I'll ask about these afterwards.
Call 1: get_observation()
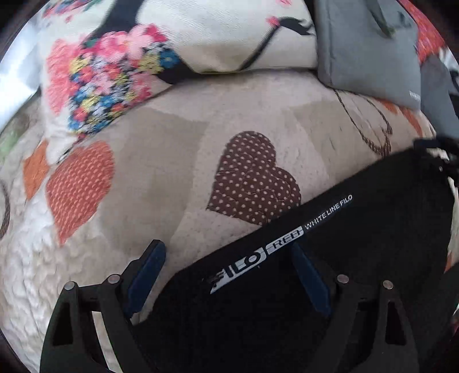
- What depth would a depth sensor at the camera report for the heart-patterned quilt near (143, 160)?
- 12.7 centimetres
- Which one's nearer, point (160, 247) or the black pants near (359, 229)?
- point (160, 247)
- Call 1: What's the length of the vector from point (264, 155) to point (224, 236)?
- 7.0 centimetres
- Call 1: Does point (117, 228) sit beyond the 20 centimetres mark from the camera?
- nope
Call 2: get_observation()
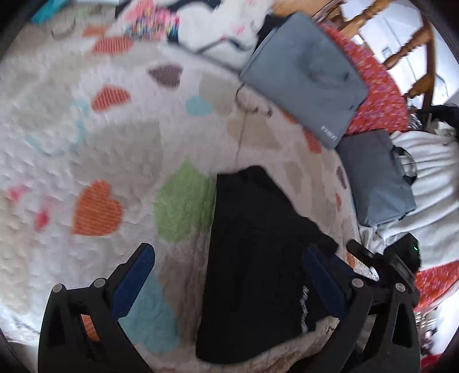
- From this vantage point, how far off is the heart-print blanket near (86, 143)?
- 15.0 centimetres
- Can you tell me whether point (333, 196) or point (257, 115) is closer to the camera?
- point (257, 115)
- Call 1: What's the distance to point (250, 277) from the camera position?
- 10.4 centimetres
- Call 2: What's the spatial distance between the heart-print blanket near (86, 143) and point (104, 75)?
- 14.6 centimetres
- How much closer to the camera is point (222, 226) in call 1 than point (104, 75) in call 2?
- 7.0 centimetres
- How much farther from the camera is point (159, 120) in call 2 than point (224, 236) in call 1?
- 10.6 centimetres
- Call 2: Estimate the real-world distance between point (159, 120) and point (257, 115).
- 20.3 centimetres
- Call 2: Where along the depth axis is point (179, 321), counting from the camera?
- 13.5 centimetres
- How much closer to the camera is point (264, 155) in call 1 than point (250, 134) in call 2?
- 16.5 centimetres
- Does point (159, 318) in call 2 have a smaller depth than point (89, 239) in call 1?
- nope
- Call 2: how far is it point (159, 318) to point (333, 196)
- 44.8 centimetres
